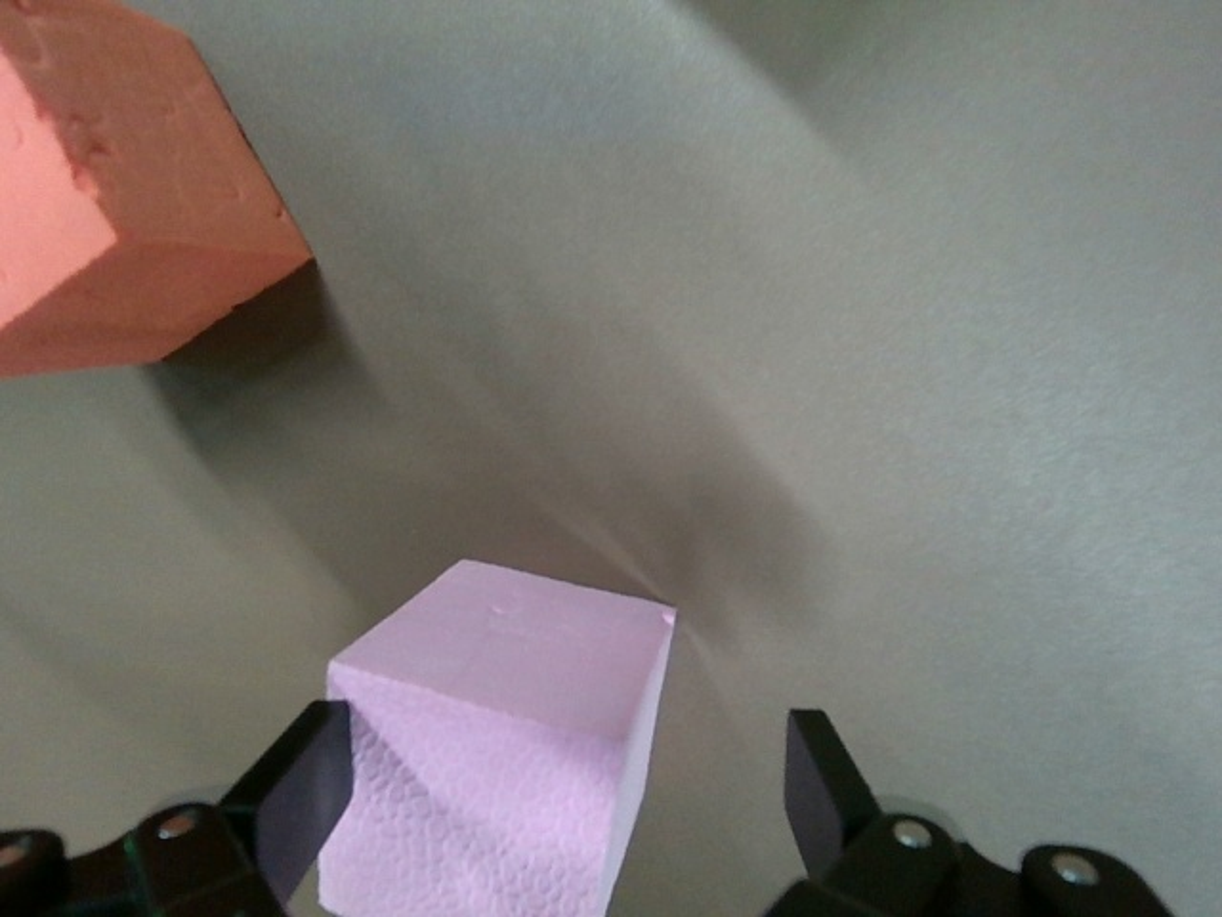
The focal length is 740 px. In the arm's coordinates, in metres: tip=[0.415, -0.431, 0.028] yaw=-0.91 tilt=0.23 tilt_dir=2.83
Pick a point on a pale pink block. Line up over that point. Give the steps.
Pale pink block: at (503, 696)
Spot straight below the gripper: (570, 746)
Gap right in the image ≈ -0.007 m
Gap up in the image ≈ 0.023 m
Image right, in the arm's axes = (cos(yaw), sin(yaw)) = (cos(-0.91), sin(-0.91)) = (0.614, -0.790)
Image up, in the arm's axes = (-sin(yaw), cos(yaw)) = (0.790, 0.614)
Move = gap right × image right + gap up × image up = -0.007 × (0.614, -0.790) + 0.023 × (0.790, 0.614) = (0.014, 0.020) m
Target = tip + move = (0.415, -0.431) + (0.014, 0.020) = (0.429, -0.411) m
Length of the move = √(0.014² + 0.020²) = 0.024 m
Lined up before moving (within 0.02 m)? 0.024 ≥ 0.02, so no
